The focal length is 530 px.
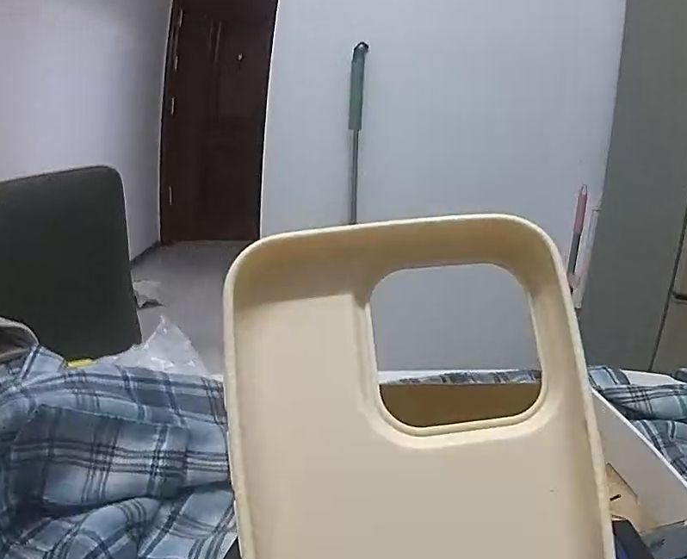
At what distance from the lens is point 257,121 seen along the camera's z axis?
389.2 cm

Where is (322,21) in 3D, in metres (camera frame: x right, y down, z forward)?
(-0.082, -0.696, 1.302)

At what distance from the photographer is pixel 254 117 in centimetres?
388.2

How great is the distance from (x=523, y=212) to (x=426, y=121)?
0.38 metres

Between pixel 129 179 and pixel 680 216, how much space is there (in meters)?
3.38

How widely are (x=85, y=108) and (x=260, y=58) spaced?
1.51 metres

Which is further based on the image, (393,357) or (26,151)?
(26,151)

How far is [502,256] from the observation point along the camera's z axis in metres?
0.11

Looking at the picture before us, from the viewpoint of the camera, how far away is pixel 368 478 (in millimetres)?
95

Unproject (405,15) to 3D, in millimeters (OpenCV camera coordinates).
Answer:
(134, -717, 1297)

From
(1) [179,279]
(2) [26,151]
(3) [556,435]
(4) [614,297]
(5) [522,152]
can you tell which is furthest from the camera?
(1) [179,279]

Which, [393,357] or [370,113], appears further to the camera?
[393,357]

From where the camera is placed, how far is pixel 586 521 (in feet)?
0.28

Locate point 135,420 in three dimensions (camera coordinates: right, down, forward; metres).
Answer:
(-0.133, 0.081, 0.307)

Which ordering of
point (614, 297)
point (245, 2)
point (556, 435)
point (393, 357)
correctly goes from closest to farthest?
point (556, 435) → point (614, 297) → point (393, 357) → point (245, 2)

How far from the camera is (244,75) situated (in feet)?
12.46

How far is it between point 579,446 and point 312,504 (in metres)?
0.05

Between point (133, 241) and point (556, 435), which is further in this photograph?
point (133, 241)

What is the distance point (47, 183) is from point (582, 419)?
1.01m

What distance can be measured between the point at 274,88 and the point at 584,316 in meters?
1.10

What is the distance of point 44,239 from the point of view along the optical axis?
35.12 inches

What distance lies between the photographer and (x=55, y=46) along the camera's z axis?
7.247 feet

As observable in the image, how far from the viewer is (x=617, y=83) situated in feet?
4.28
